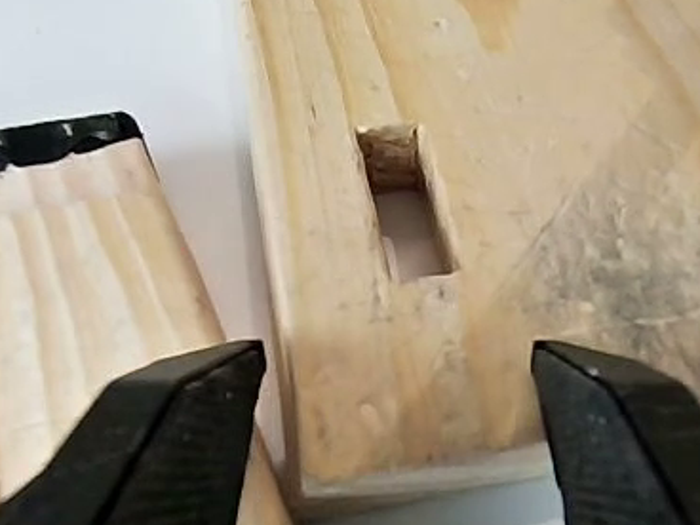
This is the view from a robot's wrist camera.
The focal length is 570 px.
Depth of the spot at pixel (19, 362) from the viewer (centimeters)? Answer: Around 9.4 cm.
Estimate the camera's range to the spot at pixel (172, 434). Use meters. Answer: Its depth is about 0.067 m.
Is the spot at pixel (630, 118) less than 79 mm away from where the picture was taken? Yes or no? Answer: No
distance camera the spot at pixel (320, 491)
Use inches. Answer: Somewhere near 3.6 in.
